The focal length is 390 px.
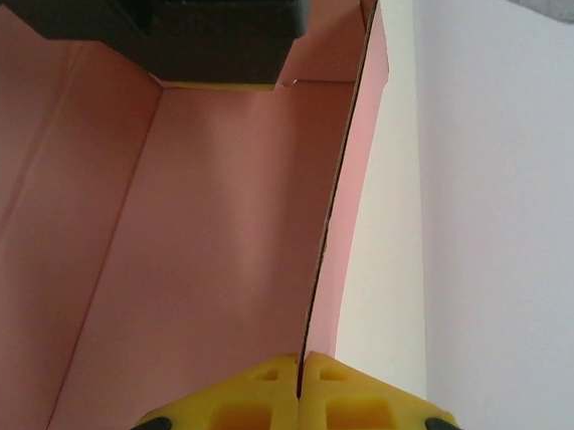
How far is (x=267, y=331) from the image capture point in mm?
145

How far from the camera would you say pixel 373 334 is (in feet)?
1.246

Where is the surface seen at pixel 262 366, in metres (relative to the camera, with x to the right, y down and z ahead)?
(-0.005, 0.032, 0.083)

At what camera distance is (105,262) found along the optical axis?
162 millimetres

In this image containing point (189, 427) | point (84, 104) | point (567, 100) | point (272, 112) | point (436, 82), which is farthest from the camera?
point (436, 82)

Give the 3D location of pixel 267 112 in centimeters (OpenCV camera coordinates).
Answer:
(-0.8, -4.2, 16.2)

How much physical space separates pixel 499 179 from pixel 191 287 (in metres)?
0.457

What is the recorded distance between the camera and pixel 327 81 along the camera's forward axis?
160 millimetres

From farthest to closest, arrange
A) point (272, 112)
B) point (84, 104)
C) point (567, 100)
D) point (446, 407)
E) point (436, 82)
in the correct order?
1. point (446, 407)
2. point (436, 82)
3. point (567, 100)
4. point (272, 112)
5. point (84, 104)

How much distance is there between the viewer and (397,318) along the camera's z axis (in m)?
0.435

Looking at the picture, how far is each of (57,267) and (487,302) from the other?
0.536 m

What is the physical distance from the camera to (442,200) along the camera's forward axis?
53.2 centimetres

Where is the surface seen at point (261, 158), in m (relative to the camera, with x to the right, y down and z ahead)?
(-0.010, -0.023, 0.159)

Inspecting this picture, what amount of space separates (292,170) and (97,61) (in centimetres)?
8.0

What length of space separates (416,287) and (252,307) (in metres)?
0.389

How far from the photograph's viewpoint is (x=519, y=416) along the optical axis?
53.5 centimetres

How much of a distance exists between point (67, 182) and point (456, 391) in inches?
24.39

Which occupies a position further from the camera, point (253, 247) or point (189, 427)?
point (253, 247)

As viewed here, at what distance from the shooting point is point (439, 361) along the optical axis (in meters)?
0.585

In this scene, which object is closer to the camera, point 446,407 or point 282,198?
point 282,198

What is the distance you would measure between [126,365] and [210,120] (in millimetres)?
104

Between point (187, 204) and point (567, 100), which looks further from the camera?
point (567, 100)

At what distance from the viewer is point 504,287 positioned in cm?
51.1
